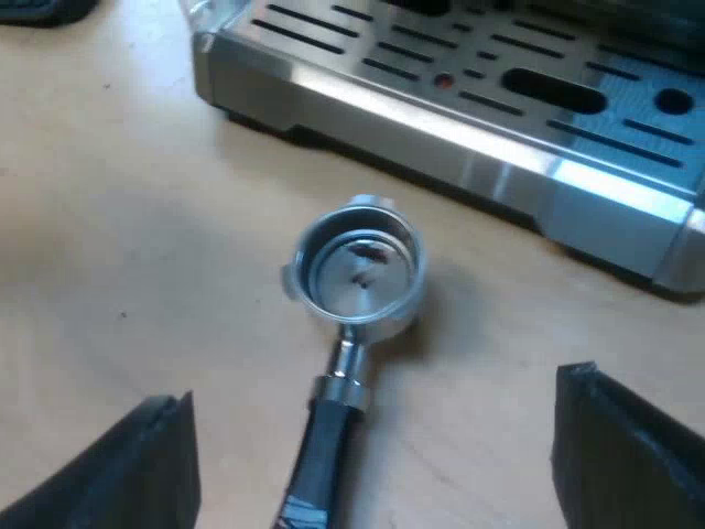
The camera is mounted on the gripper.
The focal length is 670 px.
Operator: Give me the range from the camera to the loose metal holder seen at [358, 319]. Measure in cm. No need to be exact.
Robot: Approximately 28 cm.
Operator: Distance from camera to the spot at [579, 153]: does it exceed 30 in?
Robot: No.
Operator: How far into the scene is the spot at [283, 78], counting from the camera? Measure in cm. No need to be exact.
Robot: It's about 38 cm away.
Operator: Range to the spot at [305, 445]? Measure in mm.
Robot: The camera is 286 mm from the spot at [305, 445].
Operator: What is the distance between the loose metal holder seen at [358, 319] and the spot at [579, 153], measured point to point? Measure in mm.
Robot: It's about 138 mm.
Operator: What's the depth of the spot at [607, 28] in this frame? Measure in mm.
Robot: Depth: 371 mm.
